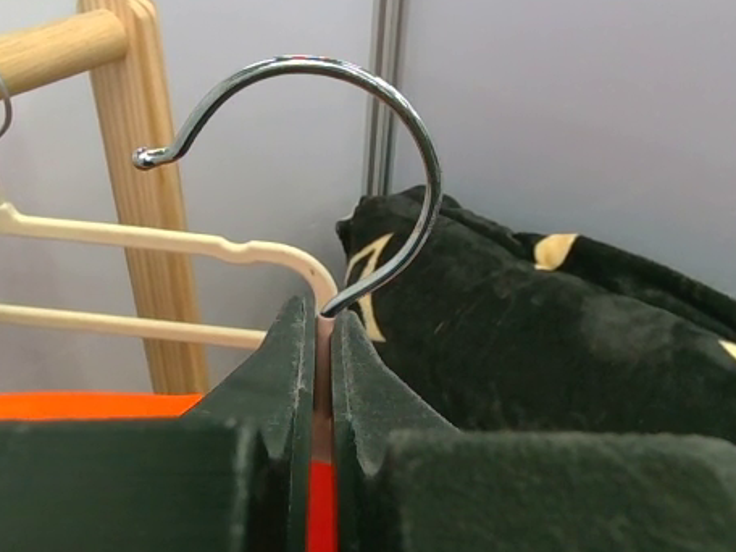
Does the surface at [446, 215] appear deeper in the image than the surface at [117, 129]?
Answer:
Yes.
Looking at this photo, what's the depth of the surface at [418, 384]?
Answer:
Maybe 57.9 cm.
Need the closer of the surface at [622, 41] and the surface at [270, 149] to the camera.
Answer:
The surface at [622, 41] is nearer the lens.
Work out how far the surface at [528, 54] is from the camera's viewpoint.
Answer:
Approximately 64.8 cm.
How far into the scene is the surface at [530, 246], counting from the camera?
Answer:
I'd estimate 63.3 cm.
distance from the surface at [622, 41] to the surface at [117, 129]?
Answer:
It's about 46.9 cm.
